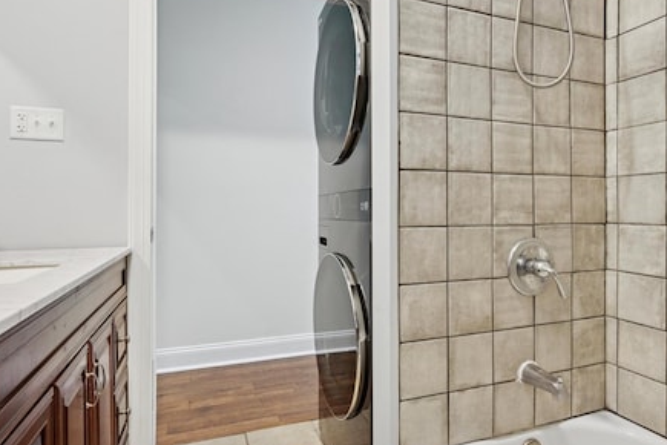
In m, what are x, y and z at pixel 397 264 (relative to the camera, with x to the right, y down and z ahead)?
(0.17, 0.11, 1.11)

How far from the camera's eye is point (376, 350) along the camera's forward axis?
1170mm

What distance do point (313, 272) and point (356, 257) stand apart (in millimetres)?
1765

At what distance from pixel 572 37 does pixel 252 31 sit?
2221mm

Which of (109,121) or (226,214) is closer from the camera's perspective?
(109,121)

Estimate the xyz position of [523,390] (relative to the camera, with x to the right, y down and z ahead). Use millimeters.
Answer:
(544, 477, 1229)

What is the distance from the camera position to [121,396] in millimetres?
1652

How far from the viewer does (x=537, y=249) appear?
121 cm

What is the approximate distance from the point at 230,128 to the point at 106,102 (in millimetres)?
1140

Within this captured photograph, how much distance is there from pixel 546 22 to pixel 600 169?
48 centimetres

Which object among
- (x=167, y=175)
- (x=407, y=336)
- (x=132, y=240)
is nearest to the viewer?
(x=407, y=336)

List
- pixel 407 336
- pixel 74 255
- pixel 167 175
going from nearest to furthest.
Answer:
1. pixel 407 336
2. pixel 74 255
3. pixel 167 175

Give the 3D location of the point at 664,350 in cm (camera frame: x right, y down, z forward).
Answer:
(92, 36, 117)

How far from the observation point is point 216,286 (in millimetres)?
2904

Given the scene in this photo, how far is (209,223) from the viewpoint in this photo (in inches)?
113

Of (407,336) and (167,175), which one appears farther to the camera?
(167,175)

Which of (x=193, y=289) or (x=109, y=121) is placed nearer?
(x=109, y=121)

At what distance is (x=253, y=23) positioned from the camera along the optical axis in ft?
9.48

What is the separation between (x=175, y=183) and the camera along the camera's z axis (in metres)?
2.79

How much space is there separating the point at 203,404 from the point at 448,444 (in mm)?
1560

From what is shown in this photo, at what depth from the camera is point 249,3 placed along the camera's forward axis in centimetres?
288

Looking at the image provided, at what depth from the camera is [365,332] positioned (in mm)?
1268

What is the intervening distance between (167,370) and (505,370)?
2226 mm
